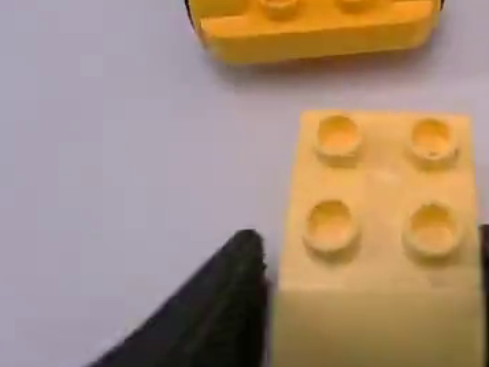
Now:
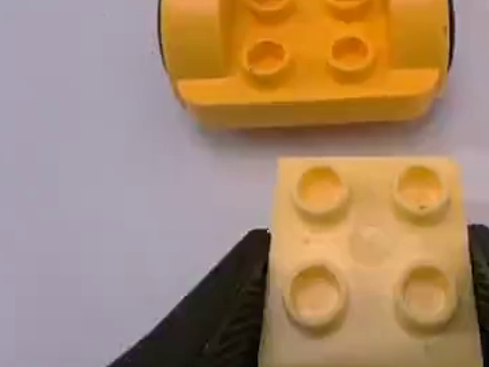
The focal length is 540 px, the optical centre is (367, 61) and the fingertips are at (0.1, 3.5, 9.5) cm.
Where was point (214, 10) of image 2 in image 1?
out of view
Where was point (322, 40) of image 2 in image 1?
out of view
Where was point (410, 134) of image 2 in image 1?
[410, 63]
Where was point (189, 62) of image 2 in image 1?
[211, 0]
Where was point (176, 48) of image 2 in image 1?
out of view
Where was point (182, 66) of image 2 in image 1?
[205, 5]
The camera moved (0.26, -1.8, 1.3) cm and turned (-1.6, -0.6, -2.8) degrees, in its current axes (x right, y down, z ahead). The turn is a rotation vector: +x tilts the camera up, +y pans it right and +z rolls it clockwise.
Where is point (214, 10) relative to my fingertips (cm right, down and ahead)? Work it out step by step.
In image 1: out of view, so can't triangulate
Depth by eye ≈ 10.2 cm
Right of the camera = (x − centre x) × depth / focal length = (214 − 367) × 10.2 / 540 = -2.9 cm
Down from the camera = (y − centre y) × depth / focal length = (10 − 61) × 10.2 / 540 = -1.0 cm
Offset = (right, down, depth) − fingertips = (-2.9, -1.0, 10.2) − (0.1, 3.5, 9.5) = (-3.0, -4.5, 0.7) cm
If I closed now, would that point be between the fingertips? no
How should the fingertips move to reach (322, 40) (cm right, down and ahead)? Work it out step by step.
In image 1: out of view, so can't triangulate
Depth by eye ≈ 11.0 cm
Right of the camera = (x − centre x) × depth / focal length = (322 − 367) × 11.0 / 540 = -0.9 cm
Down from the camera = (y − centre y) × depth / focal length = (40 − 61) × 11.0 / 540 = -0.4 cm
Offset = (right, down, depth) − fingertips = (-0.9, -0.4, 11.0) − (0.1, 3.5, 9.5) = (-1.0, -3.9, 1.5) cm
If I closed now, would that point be between the fingertips? no
